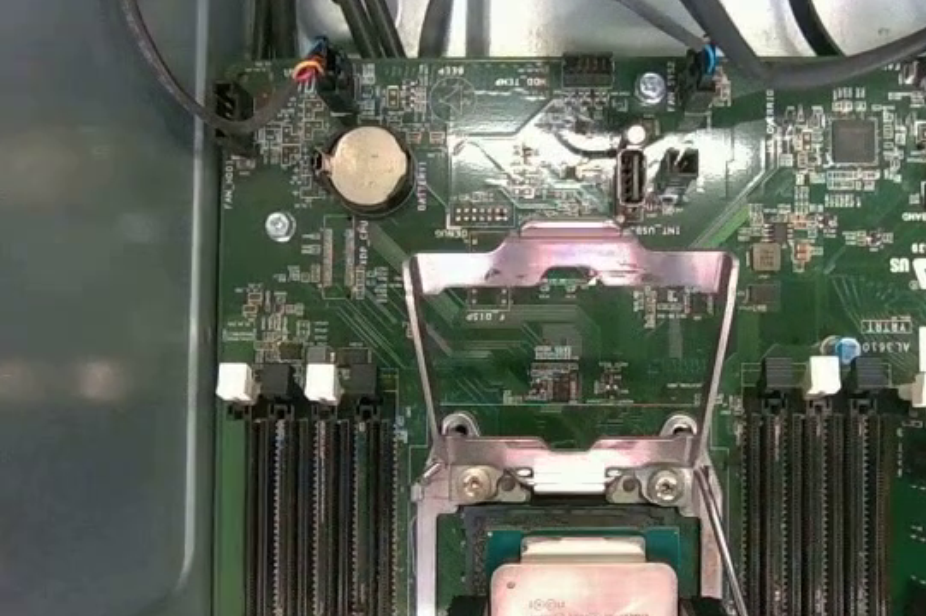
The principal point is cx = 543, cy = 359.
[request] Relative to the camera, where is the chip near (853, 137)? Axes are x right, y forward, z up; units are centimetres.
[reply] (7.8, 17.1, 5.6)
